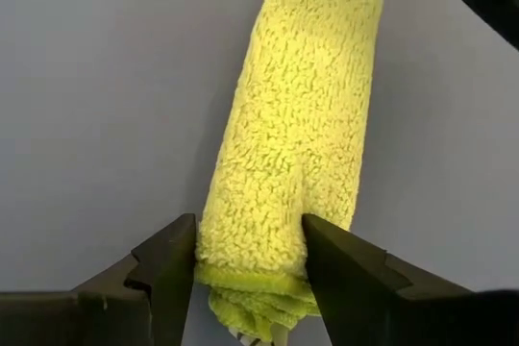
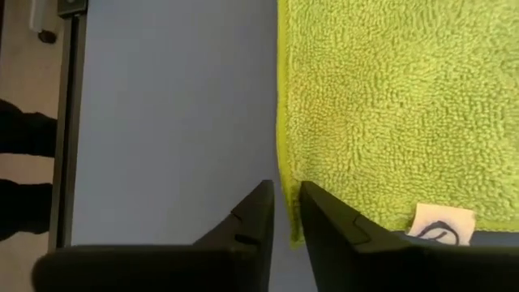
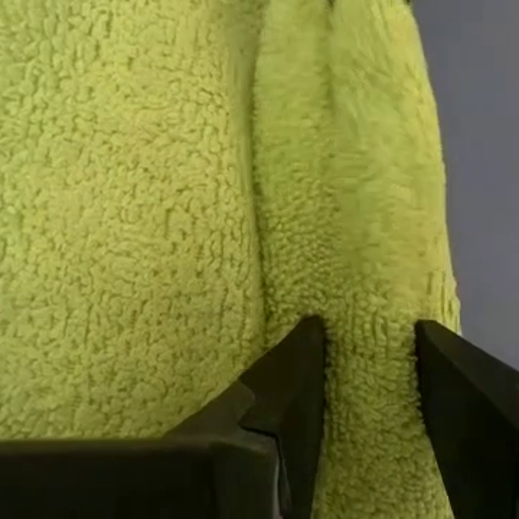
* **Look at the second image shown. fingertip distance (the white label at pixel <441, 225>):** 7.1 cm
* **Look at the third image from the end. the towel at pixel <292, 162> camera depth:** 11.3 cm
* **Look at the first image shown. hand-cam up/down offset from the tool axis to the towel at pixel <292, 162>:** 2.0 cm up
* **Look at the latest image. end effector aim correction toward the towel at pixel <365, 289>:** 0.2 cm to the left, 1.6 cm up
